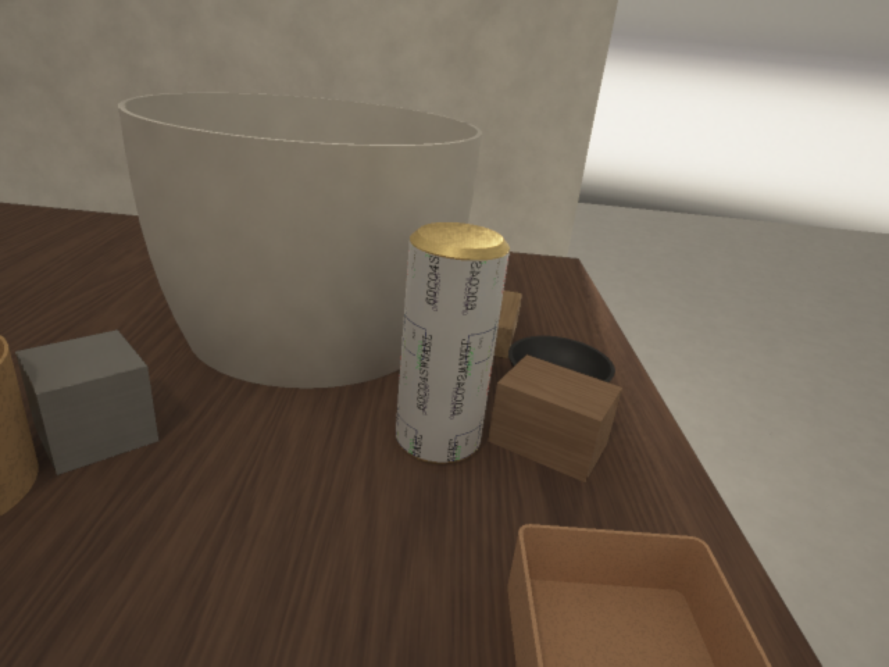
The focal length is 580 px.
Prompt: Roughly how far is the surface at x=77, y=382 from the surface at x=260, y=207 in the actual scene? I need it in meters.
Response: 0.130 meters.

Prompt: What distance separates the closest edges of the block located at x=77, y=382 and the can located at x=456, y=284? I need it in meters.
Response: 0.138 meters.

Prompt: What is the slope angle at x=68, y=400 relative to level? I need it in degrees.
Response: 90°.

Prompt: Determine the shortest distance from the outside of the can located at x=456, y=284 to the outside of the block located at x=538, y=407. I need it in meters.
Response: 0.006 meters.

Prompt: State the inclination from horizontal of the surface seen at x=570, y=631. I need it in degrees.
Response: 0°.

